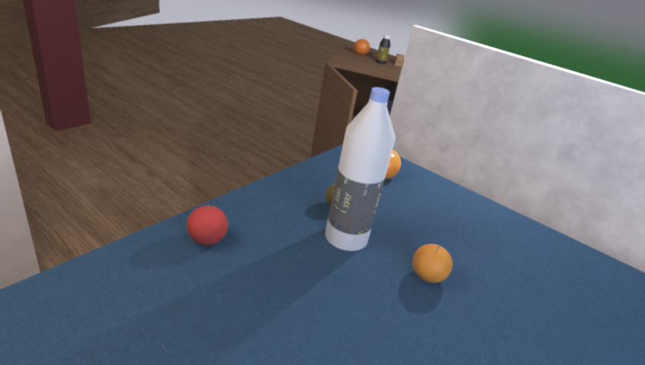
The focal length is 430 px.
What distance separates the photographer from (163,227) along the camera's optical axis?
0.813m

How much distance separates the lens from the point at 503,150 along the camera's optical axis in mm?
1230

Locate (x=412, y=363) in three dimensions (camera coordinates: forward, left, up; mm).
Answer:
(640, -134, -269)

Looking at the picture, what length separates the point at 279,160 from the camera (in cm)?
282.0

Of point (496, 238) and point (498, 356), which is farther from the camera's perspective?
point (496, 238)

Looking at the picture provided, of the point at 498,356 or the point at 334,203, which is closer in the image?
the point at 498,356

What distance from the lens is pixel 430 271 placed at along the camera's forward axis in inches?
30.02

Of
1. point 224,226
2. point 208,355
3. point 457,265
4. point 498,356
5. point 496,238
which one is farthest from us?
point 496,238

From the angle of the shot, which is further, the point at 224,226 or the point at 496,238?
the point at 496,238

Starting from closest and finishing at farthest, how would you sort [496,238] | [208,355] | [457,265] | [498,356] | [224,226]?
1. [208,355]
2. [498,356]
3. [224,226]
4. [457,265]
5. [496,238]

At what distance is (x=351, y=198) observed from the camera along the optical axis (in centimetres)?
78.0

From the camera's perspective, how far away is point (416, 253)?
791 mm

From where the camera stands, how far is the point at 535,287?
83.4cm

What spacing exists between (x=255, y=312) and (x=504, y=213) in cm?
67.9

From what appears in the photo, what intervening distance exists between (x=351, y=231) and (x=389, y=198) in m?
0.245

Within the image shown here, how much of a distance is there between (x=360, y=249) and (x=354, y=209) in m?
0.103

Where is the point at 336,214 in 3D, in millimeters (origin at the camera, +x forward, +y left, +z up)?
(814, -27, -60)

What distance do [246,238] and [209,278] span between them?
124mm

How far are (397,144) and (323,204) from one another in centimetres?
57.2

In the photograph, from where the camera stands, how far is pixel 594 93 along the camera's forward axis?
1.046 metres

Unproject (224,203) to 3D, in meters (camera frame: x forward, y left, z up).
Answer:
(0.909, 0.207, -0.044)

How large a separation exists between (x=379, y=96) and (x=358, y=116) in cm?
5.2

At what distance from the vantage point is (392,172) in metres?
1.068
